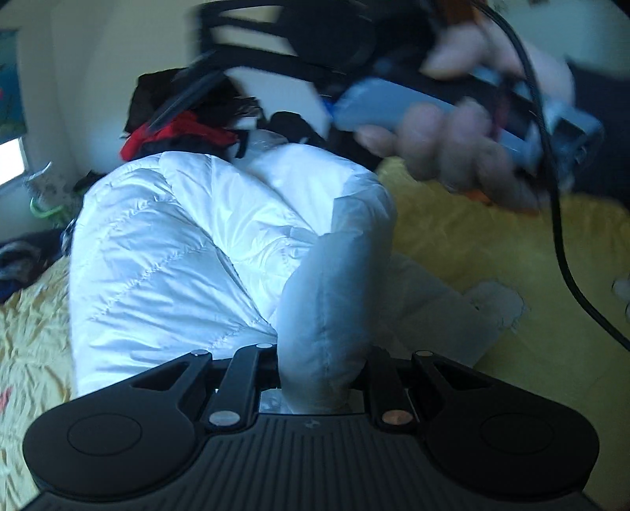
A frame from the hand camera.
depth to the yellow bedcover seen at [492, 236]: 31.1 cm
